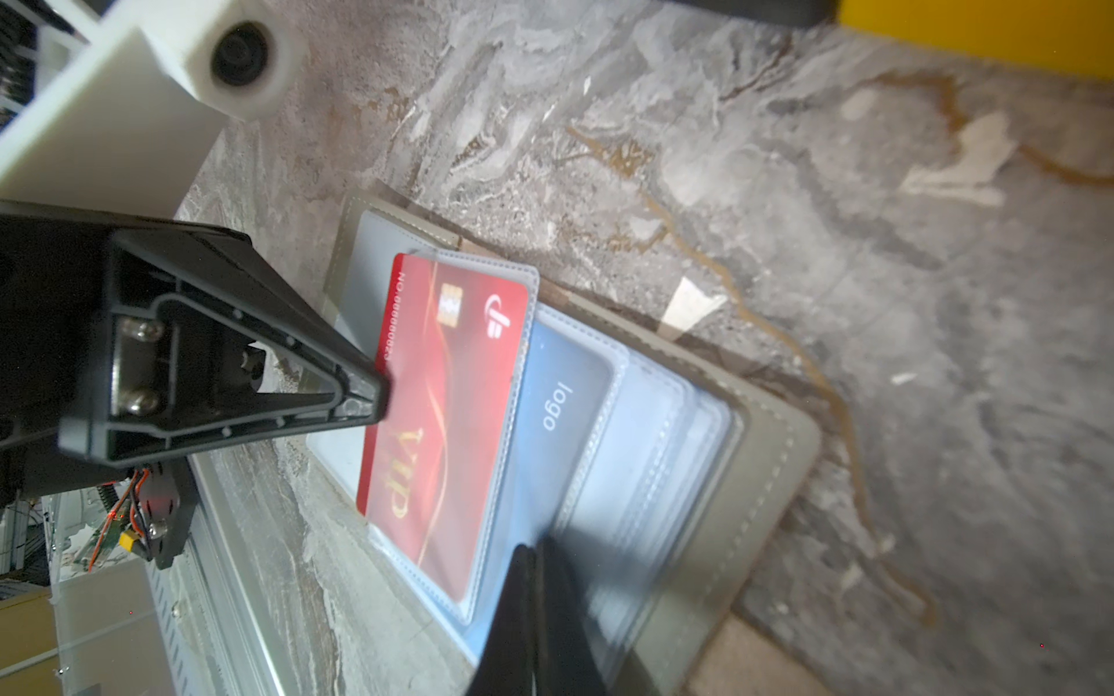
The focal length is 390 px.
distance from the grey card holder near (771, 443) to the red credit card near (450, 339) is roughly 3 inches
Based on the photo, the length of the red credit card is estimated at 3 inches.
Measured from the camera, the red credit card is 5 inches away.
